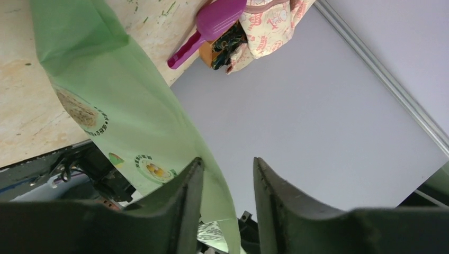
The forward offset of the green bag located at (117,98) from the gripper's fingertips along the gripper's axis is thirty-six millimetres.
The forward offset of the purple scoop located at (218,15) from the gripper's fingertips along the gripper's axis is three hundred fifty-seven millimetres.
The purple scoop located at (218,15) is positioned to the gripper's left.
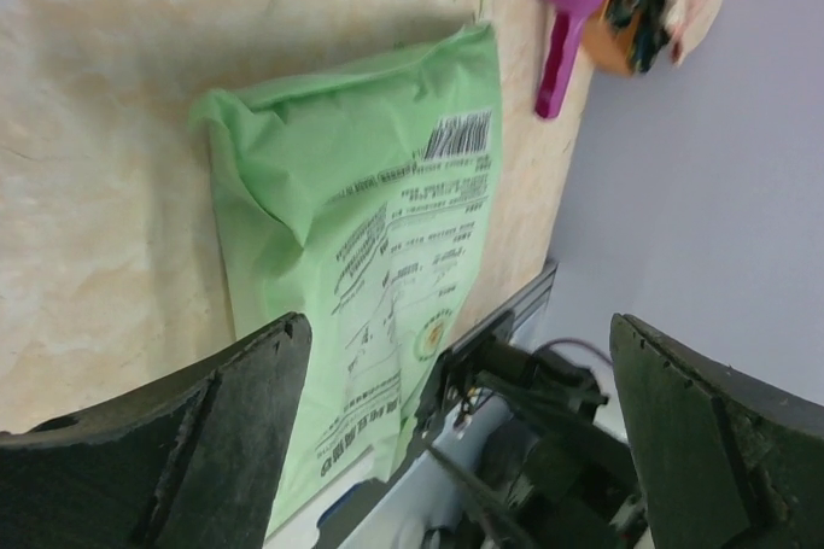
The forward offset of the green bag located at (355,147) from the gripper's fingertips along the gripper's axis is ninety-five millimetres.
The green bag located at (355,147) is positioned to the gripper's left.
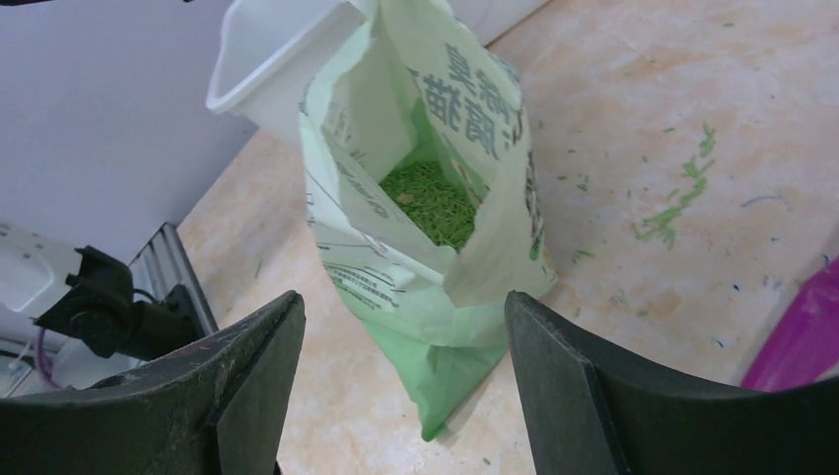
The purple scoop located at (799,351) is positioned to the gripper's right.
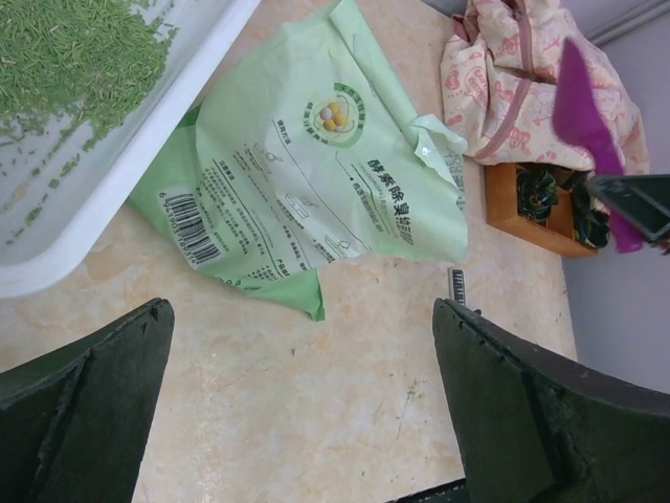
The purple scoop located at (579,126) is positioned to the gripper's right.
